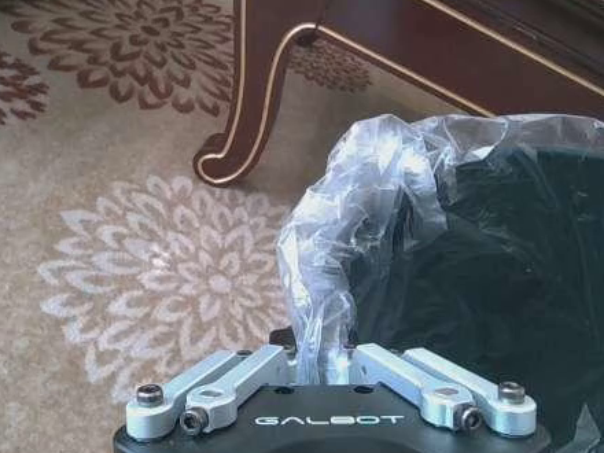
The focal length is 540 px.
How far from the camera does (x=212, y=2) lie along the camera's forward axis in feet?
4.52

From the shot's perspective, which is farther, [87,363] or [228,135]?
[228,135]

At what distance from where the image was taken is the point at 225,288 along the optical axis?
0.74m

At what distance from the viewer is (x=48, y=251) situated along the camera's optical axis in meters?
0.66

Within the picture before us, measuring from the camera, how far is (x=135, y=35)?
1106 mm

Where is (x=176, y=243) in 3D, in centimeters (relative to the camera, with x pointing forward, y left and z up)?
(76.1, 17.8, -2.4)

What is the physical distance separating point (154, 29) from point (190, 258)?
2.099 feet

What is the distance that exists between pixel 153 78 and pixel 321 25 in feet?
1.49

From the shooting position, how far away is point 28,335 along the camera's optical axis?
58.1cm

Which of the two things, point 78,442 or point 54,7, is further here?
point 54,7

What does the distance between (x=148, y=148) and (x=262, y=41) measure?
0.28m

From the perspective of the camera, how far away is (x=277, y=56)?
73.1 centimetres

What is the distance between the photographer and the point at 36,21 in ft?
3.25

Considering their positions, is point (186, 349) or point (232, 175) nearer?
point (186, 349)

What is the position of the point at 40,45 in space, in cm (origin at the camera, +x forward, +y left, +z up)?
(94.5, 47.1, 32.5)

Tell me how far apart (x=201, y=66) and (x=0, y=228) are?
60.4cm

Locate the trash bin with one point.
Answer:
(558, 290)

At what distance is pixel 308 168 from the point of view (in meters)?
1.03
